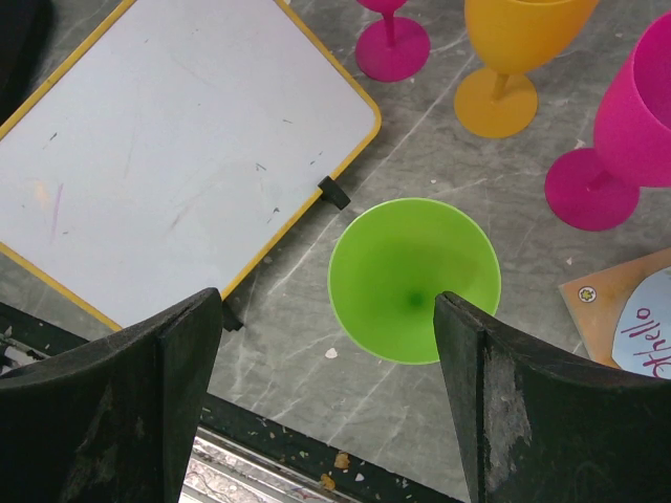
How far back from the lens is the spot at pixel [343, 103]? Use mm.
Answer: About 361 millimeters.
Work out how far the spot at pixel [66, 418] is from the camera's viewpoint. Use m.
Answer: About 0.061 meters.
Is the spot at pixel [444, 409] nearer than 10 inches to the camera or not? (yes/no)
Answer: No.
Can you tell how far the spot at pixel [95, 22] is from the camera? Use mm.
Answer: About 499 millimeters.
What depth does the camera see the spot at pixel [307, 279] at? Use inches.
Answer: About 15.0 inches.
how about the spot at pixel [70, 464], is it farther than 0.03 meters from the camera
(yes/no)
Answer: Yes.
